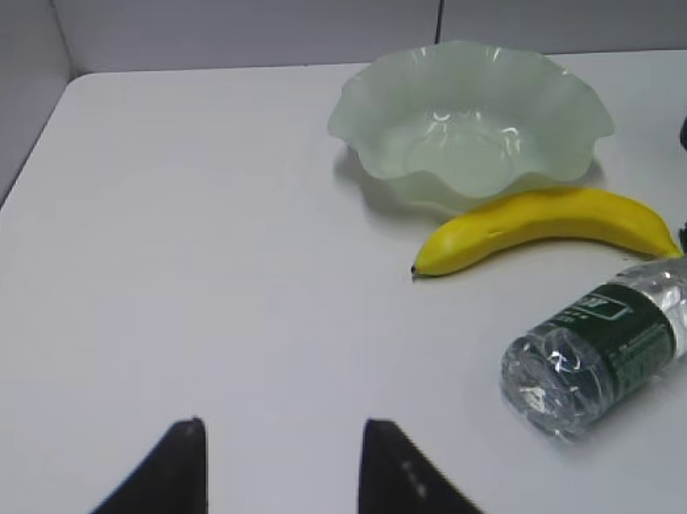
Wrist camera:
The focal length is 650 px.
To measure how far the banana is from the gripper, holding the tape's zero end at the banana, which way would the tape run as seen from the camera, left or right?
left
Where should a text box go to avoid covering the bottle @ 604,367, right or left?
left
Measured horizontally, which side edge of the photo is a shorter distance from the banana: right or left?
right
